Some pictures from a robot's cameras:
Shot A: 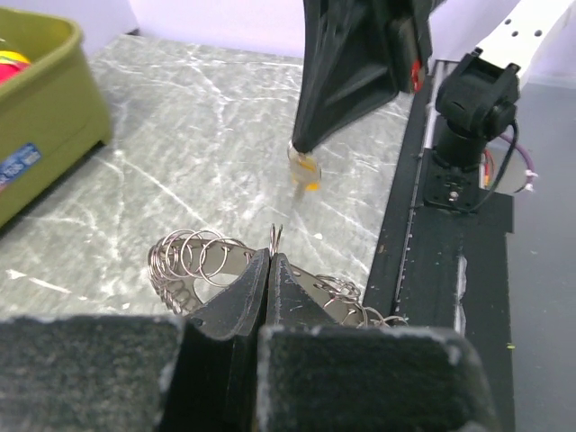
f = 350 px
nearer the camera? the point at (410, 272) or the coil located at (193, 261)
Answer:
the coil located at (193, 261)
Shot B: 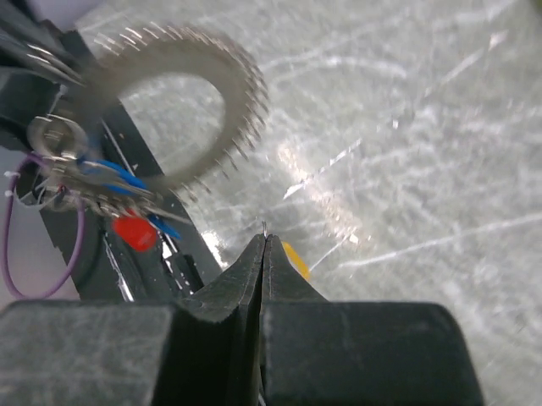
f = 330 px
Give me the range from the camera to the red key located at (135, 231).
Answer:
24.5cm
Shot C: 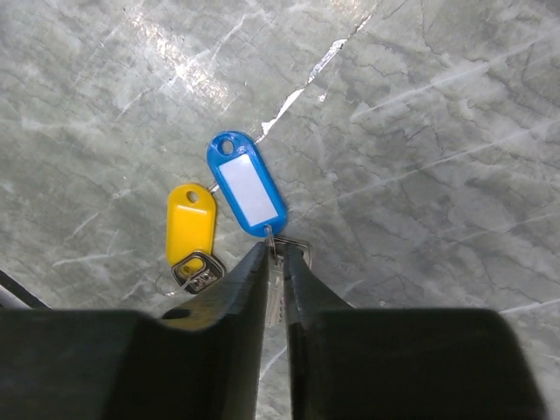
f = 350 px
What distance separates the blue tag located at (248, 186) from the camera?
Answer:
14.7cm
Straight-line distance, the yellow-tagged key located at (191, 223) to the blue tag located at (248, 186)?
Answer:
3.3cm
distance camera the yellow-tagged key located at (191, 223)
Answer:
15.7cm
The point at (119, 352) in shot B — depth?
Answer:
3.1cm
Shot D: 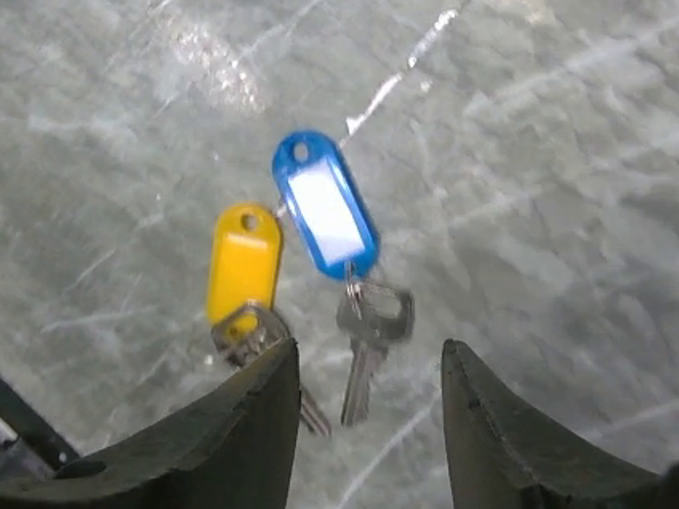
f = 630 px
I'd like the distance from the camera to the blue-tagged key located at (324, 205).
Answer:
19.8cm
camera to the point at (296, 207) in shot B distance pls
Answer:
37.0cm
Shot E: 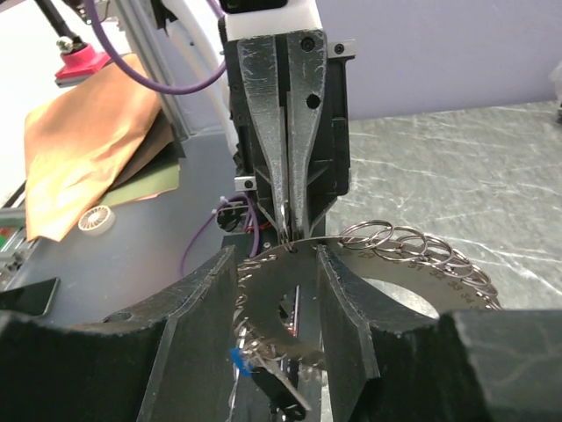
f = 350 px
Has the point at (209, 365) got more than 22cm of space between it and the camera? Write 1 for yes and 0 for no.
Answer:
0
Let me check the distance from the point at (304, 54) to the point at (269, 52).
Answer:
1.9cm
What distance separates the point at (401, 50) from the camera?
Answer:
66.2cm
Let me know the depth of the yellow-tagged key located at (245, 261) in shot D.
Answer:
20.8cm
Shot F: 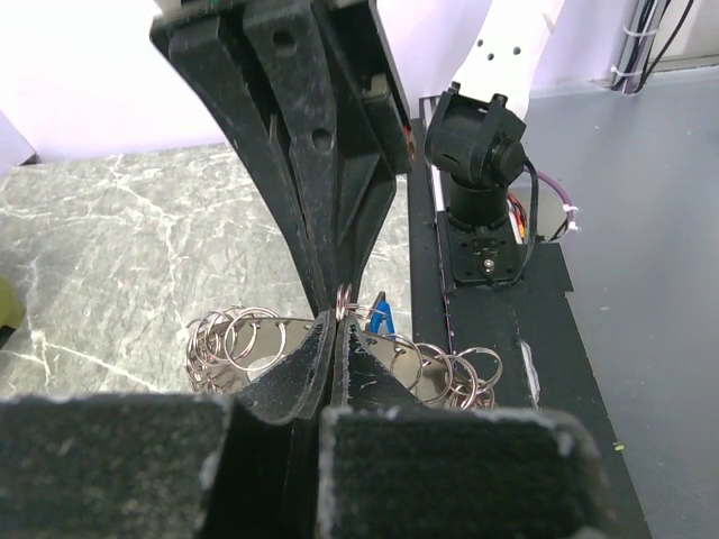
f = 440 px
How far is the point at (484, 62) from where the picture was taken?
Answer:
38.5cm
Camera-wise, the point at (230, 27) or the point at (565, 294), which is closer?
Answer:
the point at (230, 27)
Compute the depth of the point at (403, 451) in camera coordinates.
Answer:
3.2cm
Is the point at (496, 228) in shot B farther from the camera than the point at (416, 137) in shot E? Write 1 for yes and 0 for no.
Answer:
0
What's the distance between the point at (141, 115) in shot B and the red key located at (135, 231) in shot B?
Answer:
28.0cm
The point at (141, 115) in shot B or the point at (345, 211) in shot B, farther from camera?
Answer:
the point at (141, 115) in shot B
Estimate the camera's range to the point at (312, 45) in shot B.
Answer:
44.5cm
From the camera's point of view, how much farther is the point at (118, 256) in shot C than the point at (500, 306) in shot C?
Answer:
2.8cm
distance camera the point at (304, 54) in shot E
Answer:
18.8cm
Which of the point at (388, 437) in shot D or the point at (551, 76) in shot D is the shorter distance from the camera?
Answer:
the point at (551, 76) in shot D
